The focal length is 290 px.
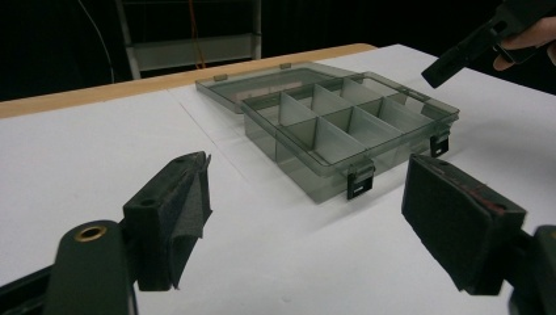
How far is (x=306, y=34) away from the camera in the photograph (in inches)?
60.11

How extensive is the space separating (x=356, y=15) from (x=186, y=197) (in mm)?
1440

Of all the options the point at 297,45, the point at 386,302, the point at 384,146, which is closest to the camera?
the point at 386,302

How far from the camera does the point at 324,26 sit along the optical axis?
1.400 meters

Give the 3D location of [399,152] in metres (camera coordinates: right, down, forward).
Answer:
(0.117, -0.005, 0.274)

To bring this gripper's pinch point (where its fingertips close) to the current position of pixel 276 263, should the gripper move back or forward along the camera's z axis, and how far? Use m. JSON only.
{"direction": "forward", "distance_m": 0.079}

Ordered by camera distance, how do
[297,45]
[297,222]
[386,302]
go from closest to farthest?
[386,302], [297,222], [297,45]

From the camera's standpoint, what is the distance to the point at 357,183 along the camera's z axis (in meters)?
0.232

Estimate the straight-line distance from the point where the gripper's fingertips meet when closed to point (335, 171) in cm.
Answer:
11.0

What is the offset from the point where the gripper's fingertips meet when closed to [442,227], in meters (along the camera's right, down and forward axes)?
(0.037, 0.012, -0.033)

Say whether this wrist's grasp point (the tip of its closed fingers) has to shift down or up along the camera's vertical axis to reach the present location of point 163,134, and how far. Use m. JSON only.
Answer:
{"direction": "up", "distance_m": 0.033}

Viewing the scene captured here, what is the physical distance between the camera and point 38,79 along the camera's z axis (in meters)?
1.329

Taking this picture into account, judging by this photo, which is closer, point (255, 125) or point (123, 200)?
point (123, 200)

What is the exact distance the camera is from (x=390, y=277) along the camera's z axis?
0.619 ft

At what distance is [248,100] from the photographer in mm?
296

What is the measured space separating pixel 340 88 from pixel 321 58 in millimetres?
260

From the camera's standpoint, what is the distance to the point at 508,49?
264 millimetres

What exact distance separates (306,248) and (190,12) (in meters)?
1.690

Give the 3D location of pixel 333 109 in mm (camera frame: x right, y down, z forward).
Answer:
(62, -55, 321)

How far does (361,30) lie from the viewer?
4.293 feet

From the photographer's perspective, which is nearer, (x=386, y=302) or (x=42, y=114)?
(x=386, y=302)

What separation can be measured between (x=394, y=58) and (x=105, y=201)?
55.4 centimetres

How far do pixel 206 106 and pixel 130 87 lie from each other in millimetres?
166

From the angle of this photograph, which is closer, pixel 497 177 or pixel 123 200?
pixel 123 200

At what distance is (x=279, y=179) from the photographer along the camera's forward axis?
0.262 m

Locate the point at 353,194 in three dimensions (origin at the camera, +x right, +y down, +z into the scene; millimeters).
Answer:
(62, 31, 237)

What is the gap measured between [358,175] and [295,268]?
3.52 inches
